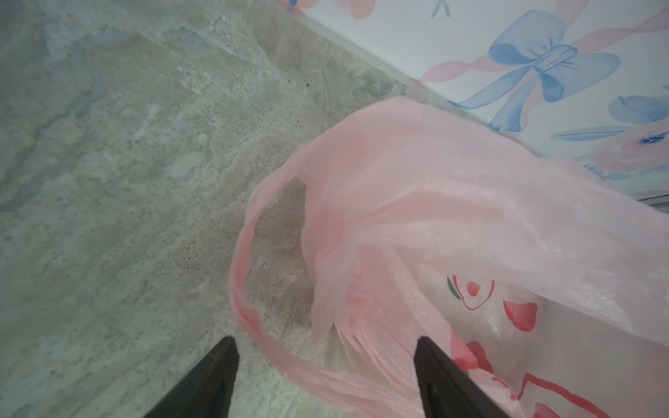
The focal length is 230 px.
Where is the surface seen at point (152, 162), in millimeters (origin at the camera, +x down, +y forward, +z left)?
(-28, 139, 106)

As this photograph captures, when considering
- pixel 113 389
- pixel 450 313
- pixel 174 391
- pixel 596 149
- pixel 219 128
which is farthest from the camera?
pixel 596 149

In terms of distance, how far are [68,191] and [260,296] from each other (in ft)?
0.370

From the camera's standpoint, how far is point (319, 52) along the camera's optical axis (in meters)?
0.211

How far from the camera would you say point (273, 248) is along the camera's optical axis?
0.524 feet

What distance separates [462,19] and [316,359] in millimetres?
306

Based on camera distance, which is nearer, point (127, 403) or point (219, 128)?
point (127, 403)

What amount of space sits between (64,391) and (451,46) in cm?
37.7

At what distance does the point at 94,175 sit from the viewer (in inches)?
4.98

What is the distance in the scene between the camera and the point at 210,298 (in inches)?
5.46

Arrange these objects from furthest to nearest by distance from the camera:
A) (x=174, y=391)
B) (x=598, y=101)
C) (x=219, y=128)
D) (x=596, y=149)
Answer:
(x=596, y=149)
(x=598, y=101)
(x=219, y=128)
(x=174, y=391)

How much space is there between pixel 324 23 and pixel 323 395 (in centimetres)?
29.4

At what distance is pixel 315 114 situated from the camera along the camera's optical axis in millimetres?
196

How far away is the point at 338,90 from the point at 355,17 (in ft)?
0.265

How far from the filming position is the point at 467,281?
235 mm

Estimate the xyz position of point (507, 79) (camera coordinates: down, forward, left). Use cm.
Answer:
(-14.8, 27.7, -21.0)

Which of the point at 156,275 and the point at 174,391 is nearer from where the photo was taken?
the point at 174,391

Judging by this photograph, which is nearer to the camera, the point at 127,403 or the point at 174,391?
the point at 174,391

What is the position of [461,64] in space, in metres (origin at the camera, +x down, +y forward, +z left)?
(-0.158, 0.265, -0.149)

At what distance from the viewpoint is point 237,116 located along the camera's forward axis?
0.167 metres

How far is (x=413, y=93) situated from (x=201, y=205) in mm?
236

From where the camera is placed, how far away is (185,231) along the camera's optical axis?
14.0 centimetres

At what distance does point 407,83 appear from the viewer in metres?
0.259
